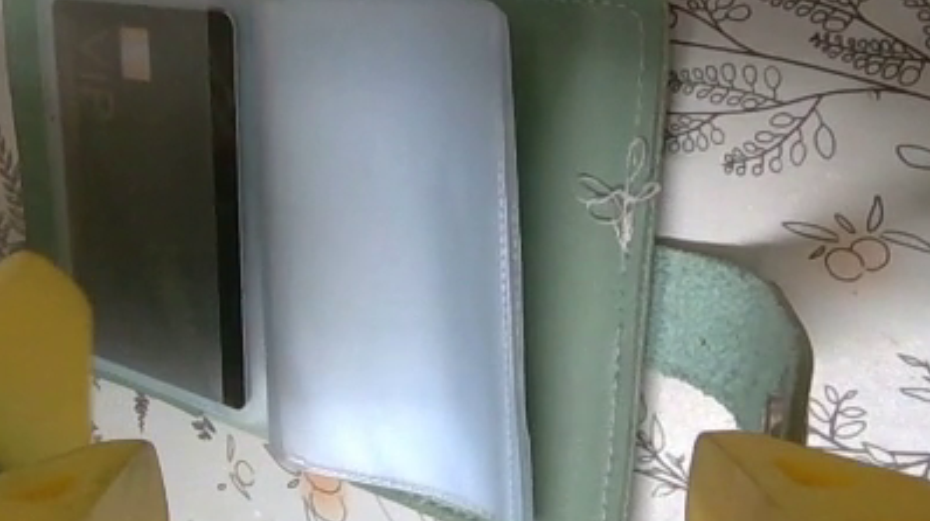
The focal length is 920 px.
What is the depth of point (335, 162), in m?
0.17
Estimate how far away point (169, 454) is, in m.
0.23
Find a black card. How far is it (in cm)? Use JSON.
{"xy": [146, 73], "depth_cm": 19.1}
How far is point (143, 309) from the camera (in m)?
0.21
